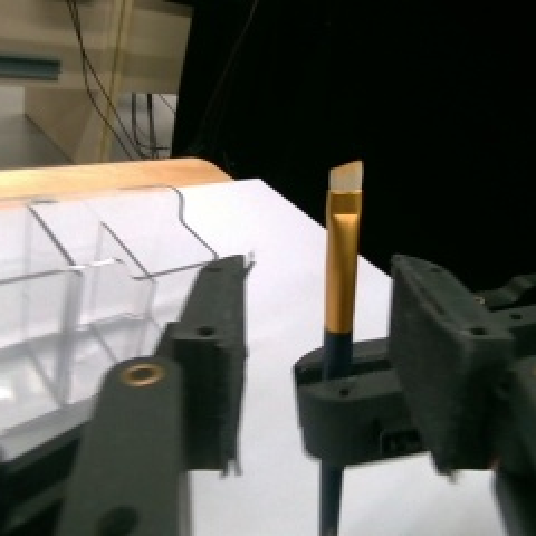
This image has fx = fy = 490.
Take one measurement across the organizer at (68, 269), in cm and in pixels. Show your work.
True size: about 11.0 cm
Opposite edges: (70, 197), (90, 395)
Size in pixels = sqrt((90 - 70)^2 + (395 - 197)^2) = 199 px
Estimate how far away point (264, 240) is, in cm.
48.4
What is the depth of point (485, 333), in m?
0.074
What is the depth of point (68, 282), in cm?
21.0
